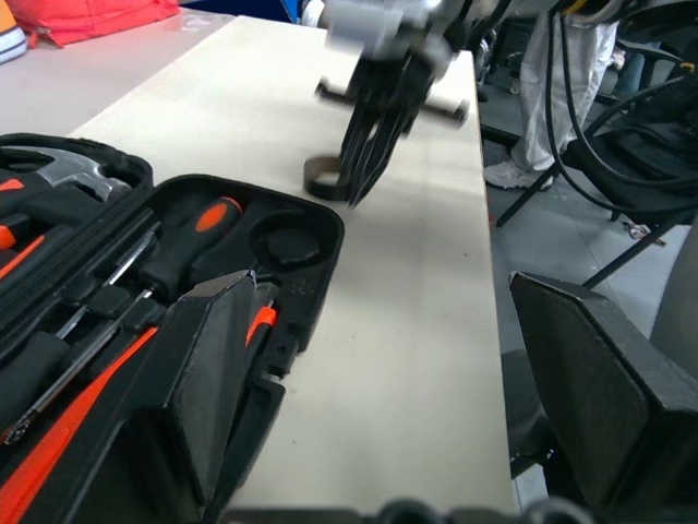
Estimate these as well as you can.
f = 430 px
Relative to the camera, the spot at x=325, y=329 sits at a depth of 24.3 centimetres.
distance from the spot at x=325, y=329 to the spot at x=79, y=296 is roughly 12.8 centimetres
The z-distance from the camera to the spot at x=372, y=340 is 24.1 centimetres.
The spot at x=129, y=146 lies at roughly 34.8 centimetres from the camera.
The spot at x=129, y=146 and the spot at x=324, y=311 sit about 22.8 centimetres from each other.
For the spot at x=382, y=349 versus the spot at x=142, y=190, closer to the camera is the spot at x=382, y=349.
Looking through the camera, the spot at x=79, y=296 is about 21.5 centimetres away.
